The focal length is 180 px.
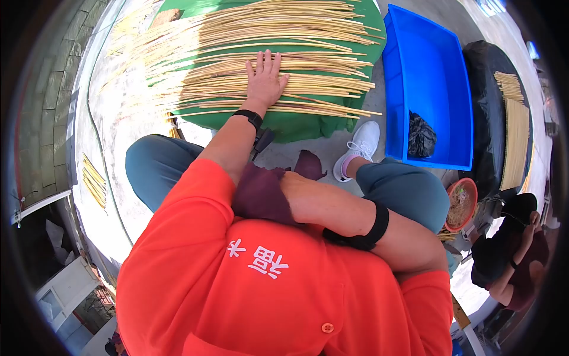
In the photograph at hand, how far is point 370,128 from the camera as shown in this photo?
60.9 centimetres

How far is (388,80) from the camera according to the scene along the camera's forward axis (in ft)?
1.858

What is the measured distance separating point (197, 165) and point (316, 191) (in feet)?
0.558

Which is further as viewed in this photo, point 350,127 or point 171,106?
point 350,127

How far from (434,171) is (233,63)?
37.50 inches

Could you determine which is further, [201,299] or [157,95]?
[157,95]

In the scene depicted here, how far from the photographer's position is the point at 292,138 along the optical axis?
0.659 m

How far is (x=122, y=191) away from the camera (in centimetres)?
82.2

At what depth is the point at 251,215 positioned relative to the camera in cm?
22.7

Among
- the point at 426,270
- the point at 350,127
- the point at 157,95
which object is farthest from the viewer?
the point at 350,127

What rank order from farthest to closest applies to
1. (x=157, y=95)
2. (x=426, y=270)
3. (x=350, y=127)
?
(x=350, y=127), (x=157, y=95), (x=426, y=270)

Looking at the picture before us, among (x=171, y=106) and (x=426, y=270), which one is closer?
(x=426, y=270)

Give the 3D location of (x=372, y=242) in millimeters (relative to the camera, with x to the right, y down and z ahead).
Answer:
(112, 86, 205)

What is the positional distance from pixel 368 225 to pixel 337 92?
0.368 m

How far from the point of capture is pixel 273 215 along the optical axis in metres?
0.221

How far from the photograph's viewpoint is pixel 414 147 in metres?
0.561

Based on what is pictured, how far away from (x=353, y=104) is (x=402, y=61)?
0.264 metres

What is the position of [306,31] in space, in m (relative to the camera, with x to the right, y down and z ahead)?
(0.058, -0.407, 0.395)

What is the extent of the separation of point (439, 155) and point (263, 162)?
781 millimetres

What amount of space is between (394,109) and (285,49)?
1.483 ft

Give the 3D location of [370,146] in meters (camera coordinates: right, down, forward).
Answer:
(0.312, -0.107, 0.611)

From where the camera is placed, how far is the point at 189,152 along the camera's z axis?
14.19 inches

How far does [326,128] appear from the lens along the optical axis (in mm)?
645
